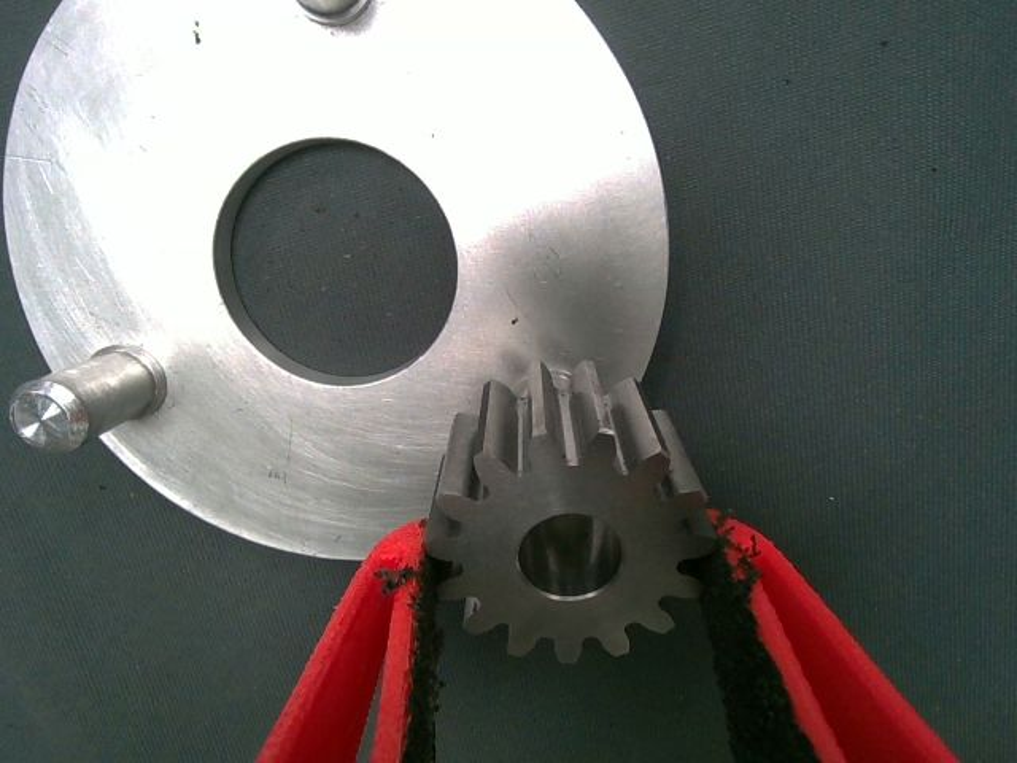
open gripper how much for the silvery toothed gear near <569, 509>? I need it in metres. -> About 0.038 metres.
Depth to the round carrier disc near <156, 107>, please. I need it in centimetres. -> About 11.8 centimetres.
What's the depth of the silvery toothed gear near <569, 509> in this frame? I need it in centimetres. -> About 8.3 centimetres.
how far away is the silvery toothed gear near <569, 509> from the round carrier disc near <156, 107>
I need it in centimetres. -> About 11.1 centimetres.
